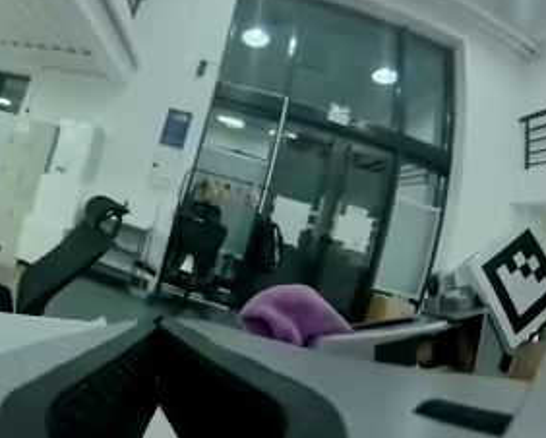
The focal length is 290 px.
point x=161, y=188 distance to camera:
3.10 m
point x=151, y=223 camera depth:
3.07 m
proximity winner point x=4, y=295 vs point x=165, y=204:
Point x=4, y=295
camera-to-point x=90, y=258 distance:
0.94 m
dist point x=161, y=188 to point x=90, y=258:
2.29 m
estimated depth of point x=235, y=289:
3.54 m
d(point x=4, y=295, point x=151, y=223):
2.10 m
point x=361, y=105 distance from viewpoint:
4.03 m
